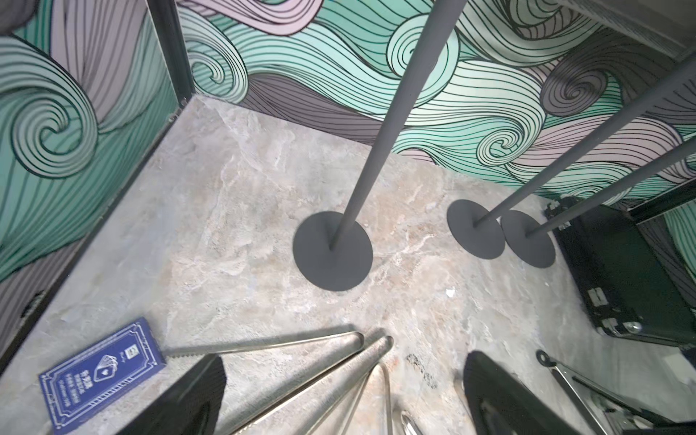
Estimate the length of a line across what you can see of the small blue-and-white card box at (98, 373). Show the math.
Actual span ≈ 6.5 cm
Edges: (84, 349), (113, 400)
Span in pixels = sqrt((113 - 84)^2 + (400 - 349)^2) = 59 px
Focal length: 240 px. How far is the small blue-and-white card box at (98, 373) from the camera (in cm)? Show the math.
Depth = focal length * actual span / span in pixels = 240 * 6.5 / 59 = 26.4 cm
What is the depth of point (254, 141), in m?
0.50
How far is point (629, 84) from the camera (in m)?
0.45
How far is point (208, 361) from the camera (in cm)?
8.5
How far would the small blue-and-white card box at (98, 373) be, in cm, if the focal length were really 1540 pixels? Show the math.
Depth = focal length * actual span / span in pixels = 1540 * 6.5 / 59 = 169.7 cm
